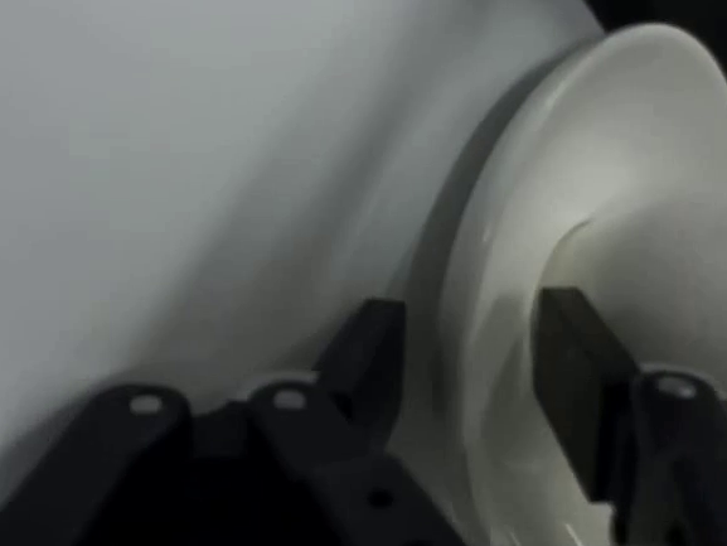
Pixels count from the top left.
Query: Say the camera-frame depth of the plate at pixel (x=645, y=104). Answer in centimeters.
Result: About 20.4 cm.
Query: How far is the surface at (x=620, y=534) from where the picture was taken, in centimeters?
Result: About 13.6 cm.
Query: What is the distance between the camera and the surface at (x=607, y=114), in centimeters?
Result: About 19.8 cm.
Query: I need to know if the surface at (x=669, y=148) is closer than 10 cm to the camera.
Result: Nope.
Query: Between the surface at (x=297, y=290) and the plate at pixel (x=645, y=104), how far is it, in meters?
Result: About 0.095 m.
